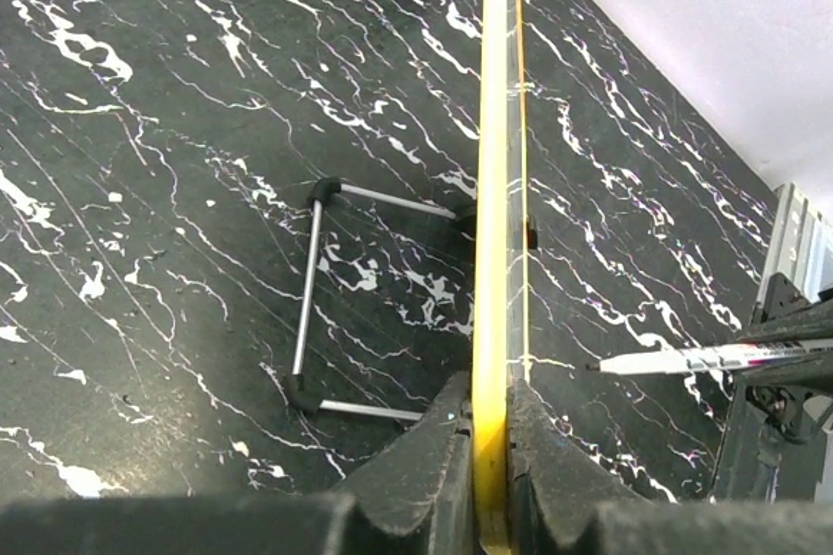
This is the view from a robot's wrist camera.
How far must I push the gripper forward so the fingertips line up with the white marker? Roughly is fine.
Answer: 7 cm.
Determine the left-right offset of the white marker from the fingertips. Roughly is fine.
Answer: Right 10 cm.
